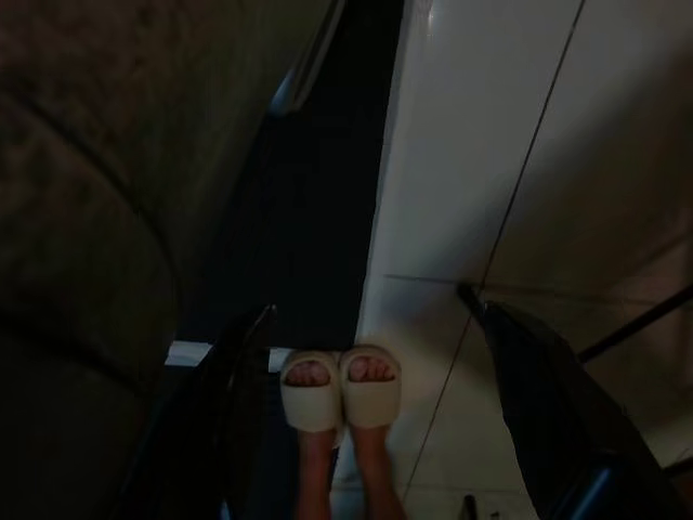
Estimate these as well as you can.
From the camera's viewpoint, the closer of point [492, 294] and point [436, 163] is point [436, 163].
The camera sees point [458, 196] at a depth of 57 centimeters.
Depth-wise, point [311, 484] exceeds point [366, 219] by 11 centimeters.
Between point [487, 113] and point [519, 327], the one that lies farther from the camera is point [487, 113].
